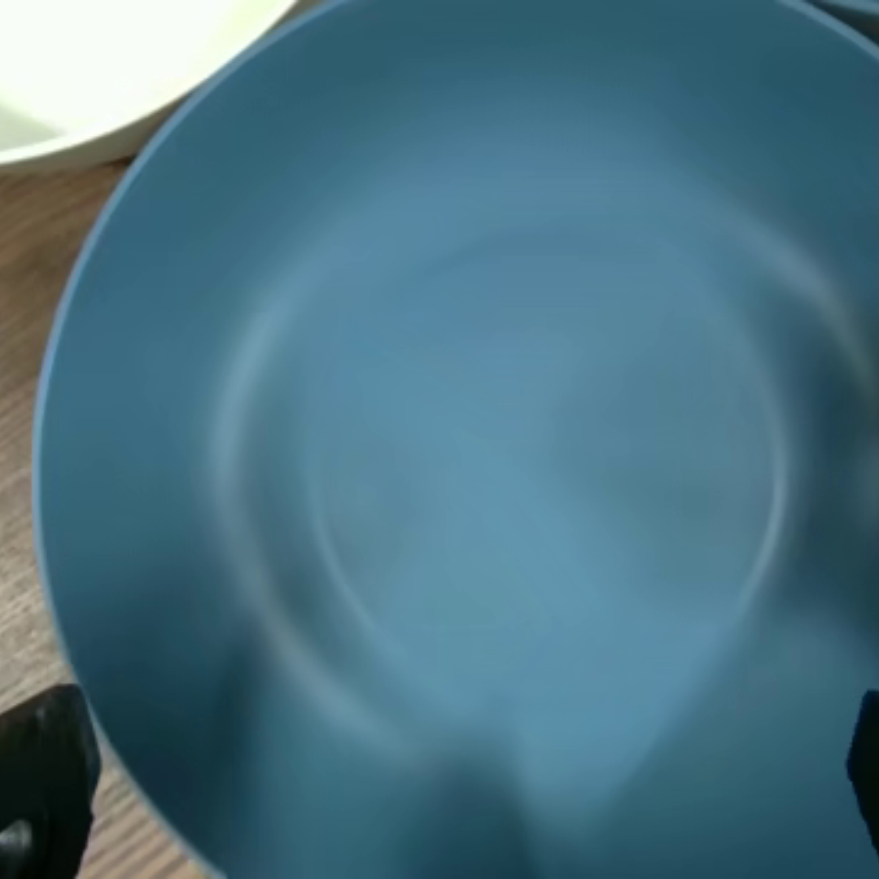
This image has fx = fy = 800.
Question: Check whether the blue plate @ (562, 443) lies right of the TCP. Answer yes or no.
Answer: yes

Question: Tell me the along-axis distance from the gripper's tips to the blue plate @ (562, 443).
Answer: 4.1 in more.

